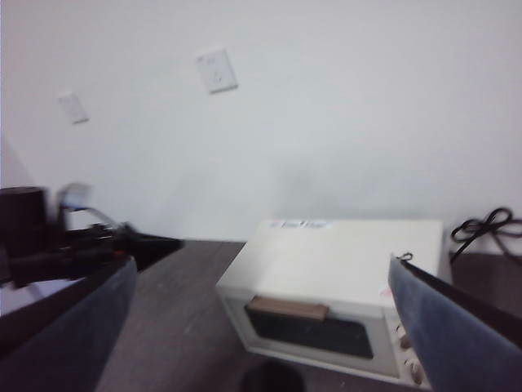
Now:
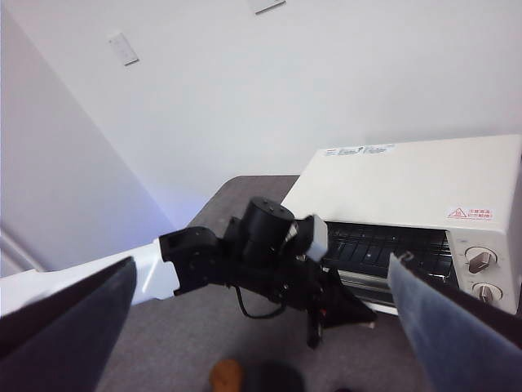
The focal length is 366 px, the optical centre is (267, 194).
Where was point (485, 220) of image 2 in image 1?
hidden
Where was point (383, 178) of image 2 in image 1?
[323, 253]
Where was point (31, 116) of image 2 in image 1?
out of view
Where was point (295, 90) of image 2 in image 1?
[244, 162]
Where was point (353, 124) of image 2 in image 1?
[296, 197]
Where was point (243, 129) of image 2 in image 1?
[190, 194]
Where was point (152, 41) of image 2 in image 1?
[106, 104]
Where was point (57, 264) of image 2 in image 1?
out of view
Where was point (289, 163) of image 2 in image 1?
[234, 230]
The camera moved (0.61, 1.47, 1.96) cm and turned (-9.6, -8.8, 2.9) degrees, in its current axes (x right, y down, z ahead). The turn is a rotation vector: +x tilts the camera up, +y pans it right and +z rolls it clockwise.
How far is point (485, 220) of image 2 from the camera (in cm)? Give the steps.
Same point in image 1: hidden, so can't triangulate
Estimated depth ≈ 45.6 cm
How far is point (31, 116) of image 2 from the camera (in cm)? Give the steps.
Same point in image 1: out of view, so can't triangulate
Estimated depth ≈ 133.4 cm
